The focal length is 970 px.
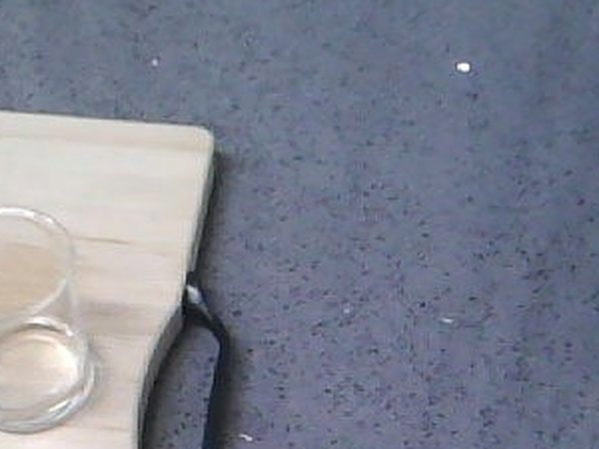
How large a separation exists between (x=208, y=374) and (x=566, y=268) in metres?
0.15

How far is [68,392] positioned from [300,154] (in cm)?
17.0

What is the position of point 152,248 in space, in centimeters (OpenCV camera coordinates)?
(-5.7, 0.9, 37.8)

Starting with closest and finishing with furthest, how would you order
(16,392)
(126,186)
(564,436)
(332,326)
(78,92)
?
(16,392)
(564,436)
(332,326)
(126,186)
(78,92)

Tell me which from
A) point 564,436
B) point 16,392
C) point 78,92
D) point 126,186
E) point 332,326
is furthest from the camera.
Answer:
point 78,92

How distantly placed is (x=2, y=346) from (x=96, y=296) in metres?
0.07

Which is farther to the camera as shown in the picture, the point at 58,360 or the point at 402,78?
the point at 402,78

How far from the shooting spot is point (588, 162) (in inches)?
17.59

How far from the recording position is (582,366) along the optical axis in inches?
14.39

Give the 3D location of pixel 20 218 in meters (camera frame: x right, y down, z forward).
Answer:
(-0.087, -0.002, 0.307)

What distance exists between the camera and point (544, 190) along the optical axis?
43.3 cm

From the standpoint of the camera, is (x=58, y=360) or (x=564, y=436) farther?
(x=564, y=436)

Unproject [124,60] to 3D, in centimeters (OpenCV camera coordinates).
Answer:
(-8.7, -8.1, 49.1)

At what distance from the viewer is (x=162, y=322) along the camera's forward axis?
353 mm

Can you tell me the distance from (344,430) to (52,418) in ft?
0.33

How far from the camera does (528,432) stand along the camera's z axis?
344 mm

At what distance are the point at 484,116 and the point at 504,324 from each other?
0.13 m

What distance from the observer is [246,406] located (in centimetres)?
34.8

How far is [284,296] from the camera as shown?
1.266 feet

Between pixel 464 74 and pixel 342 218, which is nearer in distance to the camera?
pixel 342 218

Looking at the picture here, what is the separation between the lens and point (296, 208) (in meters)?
0.42

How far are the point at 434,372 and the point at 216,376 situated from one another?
0.266ft

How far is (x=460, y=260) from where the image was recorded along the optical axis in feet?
1.32
